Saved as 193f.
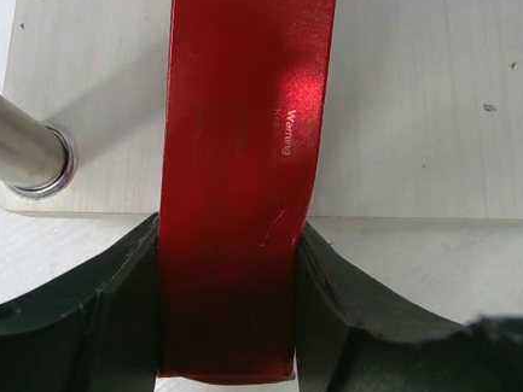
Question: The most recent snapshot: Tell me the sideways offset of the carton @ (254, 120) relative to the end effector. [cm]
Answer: right 0.7 cm

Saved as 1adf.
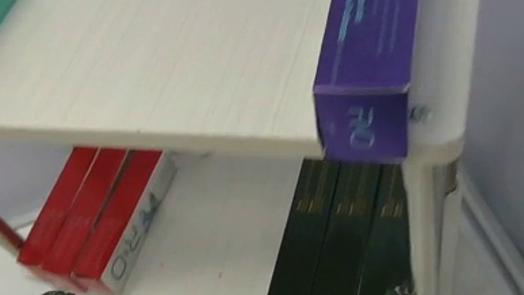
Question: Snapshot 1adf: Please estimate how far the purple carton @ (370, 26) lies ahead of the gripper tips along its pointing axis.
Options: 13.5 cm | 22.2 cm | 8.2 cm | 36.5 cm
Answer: 13.5 cm

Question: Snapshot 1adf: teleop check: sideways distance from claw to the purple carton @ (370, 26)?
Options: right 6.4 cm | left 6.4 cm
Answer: right 6.4 cm

